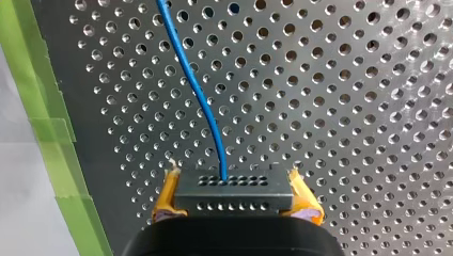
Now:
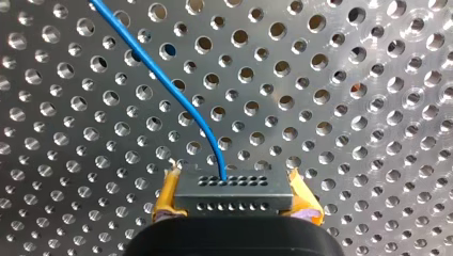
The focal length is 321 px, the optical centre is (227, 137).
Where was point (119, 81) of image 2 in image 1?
[220, 27]
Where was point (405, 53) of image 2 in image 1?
[439, 15]
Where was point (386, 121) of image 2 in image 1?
[420, 68]
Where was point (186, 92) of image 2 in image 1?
[269, 38]
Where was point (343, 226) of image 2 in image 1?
[377, 156]
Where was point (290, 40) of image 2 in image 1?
[353, 0]
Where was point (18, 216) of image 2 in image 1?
[126, 131]
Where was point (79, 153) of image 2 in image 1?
[181, 82]
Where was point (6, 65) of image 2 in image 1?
[140, 10]
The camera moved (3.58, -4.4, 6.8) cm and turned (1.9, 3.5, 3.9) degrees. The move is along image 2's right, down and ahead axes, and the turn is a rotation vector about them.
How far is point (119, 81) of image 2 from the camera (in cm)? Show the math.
In image 1: (220, 27)
Lens distortion: small
Without the rotation = (220, 27) rotated by (-1.9, -3.5, -3.9) degrees = (193, 40)
Disparity in x = 193 - 119 = 74 px
Pixels from centre = 193 - 227 = -34 px
Depth = (focal length * move right - pixels from centre * move ahead) / disparity = (321 * 3.58 - (-34) * 6.8) / 74 = (1149.18 - (-231.2)) / 74 = 1380.38 / 74 = 18.7 cm
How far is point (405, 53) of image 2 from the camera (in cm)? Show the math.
In image 1: (439, 15)
Lens distortion: small
Without the rotation = (439, 15) rotated by (-1.9, -3.5, -3.9) degrees = (402, 18)
Disparity in y = 18 - 53 = -35 px
Pixels from centre = 18 - 137 = -119 px
Depth = (focal length * move down - pixels from centre * move ahead) / disparity = (321 * (-4.4) - (-119) * 6.8) / (-35) = (-1412.4 - (-809.2)) / (-35) = -603.2 / (-35) = 17.2 cm
